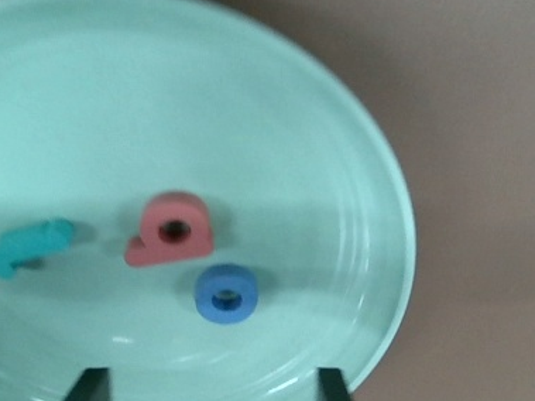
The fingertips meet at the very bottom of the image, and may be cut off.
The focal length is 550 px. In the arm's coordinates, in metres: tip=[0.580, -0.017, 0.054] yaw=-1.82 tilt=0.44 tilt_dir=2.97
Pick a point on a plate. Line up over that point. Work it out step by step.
Plate: pixel (31, 103)
Where the gripper would land: (213, 287)
Error right in the image ≈ -0.055 m
Error up in the image ≈ 0.073 m
Image right, in the arm's axes = (cos(yaw), sin(yaw)) = (cos(-1.82), sin(-1.82)) = (-0.247, -0.969)
Image up, in the arm's axes = (-sin(yaw), cos(yaw)) = (0.969, -0.247)
Move = error right * image right + error up * image up = -0.055 * (-0.247, -0.969) + 0.073 * (0.969, -0.247) = (0.084, 0.035) m
Goal = tip + move = (0.580, -0.017) + (0.084, 0.035) = (0.664, 0.018) m
Distance to move = sqrt(0.084^2 + 0.035^2) = 0.091 m
Lined up before moving (within 0.02 m)? 0.091 >= 0.02, so no
